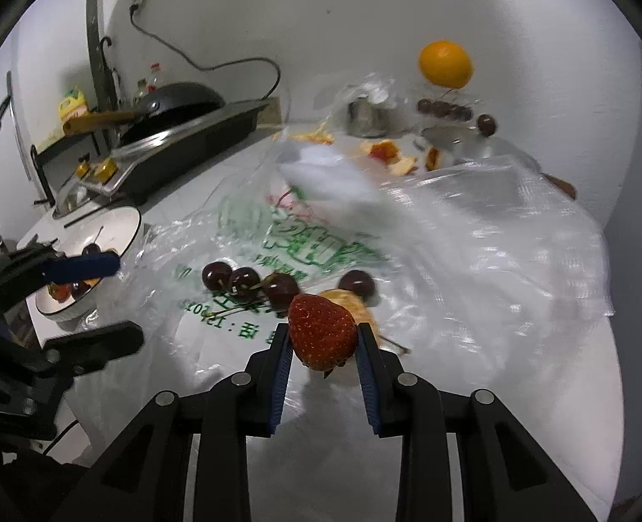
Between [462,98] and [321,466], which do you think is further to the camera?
[462,98]

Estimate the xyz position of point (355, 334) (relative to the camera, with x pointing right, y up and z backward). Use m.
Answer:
(0.015, -0.032, -0.109)

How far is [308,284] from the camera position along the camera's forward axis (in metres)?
0.20

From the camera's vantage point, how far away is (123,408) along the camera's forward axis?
0.12 metres

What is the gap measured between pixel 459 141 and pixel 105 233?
47.8 cm

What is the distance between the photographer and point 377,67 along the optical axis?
1.441ft

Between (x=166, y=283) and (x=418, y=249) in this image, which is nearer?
(x=418, y=249)

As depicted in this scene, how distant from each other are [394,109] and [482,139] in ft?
0.80

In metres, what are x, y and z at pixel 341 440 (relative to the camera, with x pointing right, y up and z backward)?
(0.011, -0.099, -0.118)

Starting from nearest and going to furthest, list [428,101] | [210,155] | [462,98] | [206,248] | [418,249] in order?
[418,249] → [206,248] → [462,98] → [428,101] → [210,155]

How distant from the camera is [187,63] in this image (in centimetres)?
55.2

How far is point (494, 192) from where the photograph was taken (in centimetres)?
23.6

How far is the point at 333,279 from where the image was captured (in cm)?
20.6

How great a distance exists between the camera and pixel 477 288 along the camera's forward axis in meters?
0.18

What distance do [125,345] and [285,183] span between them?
15.9cm

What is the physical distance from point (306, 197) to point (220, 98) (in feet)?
1.77

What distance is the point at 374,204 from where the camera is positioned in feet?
0.57
